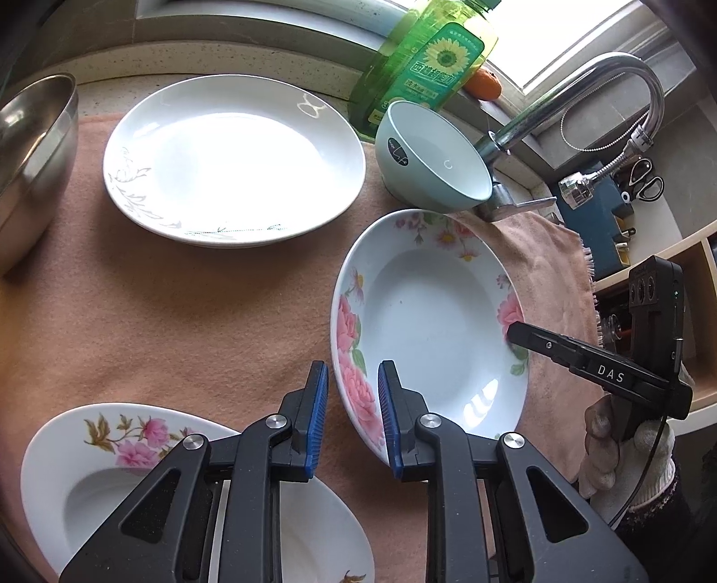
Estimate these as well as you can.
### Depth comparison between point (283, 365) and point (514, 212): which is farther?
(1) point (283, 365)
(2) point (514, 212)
(2) point (514, 212)

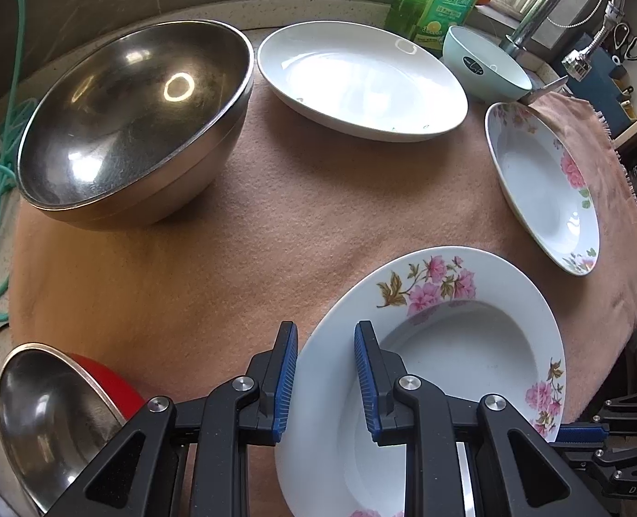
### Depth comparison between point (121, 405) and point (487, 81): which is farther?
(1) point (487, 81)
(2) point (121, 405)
(1) point (487, 81)

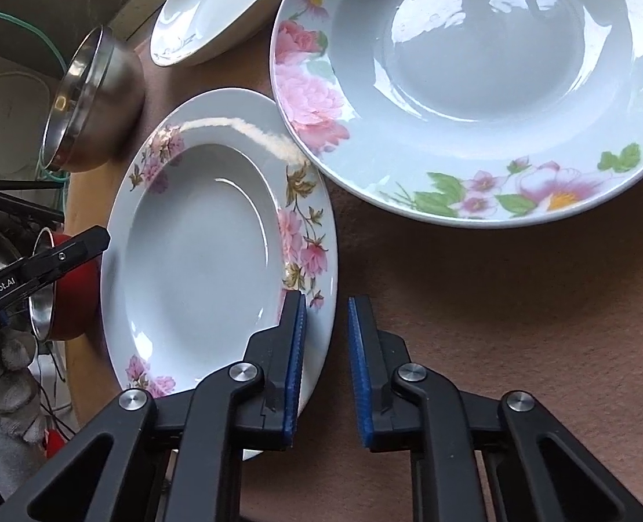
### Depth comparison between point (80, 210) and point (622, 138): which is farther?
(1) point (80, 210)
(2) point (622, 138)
(1) point (80, 210)

